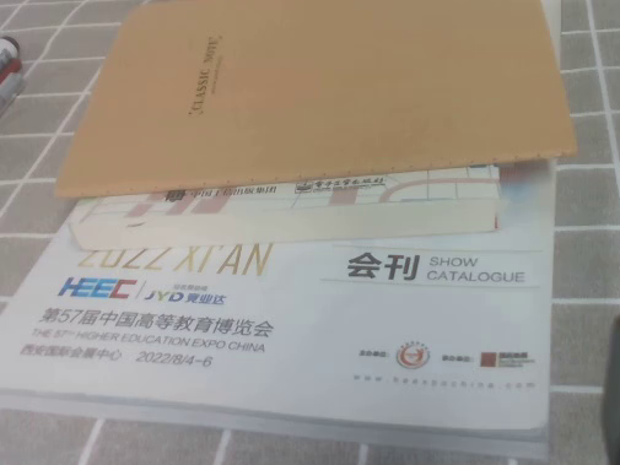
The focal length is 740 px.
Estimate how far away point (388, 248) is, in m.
0.283
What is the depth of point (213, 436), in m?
0.246
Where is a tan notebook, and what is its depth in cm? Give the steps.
Pixel: (333, 74)
Opposite edges: (89, 101), (557, 64)
Span in the image = √((557 − 89)² + (101 − 64)²) = 469 px
True span ≈ 20.3 cm
Depth = focal length × true span / span in the image = 740 × 20.3 / 469 = 32.0 cm
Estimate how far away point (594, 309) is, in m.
0.263
